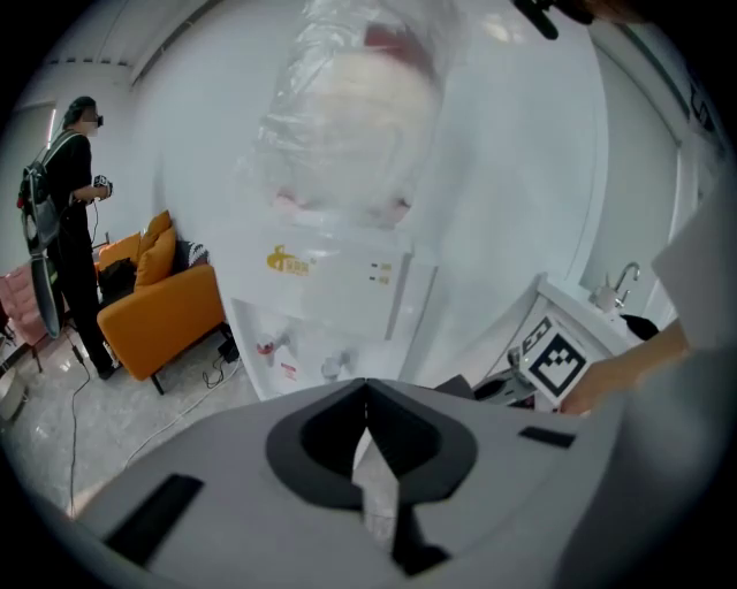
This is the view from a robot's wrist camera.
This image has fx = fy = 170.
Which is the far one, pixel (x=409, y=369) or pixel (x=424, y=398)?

pixel (x=409, y=369)

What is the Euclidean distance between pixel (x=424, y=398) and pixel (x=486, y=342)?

approximately 77.8 cm

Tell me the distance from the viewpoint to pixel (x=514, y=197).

approximately 43.1 cm

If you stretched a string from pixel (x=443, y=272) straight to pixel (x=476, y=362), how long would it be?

approximately 49.1 cm

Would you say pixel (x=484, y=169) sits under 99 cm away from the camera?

yes

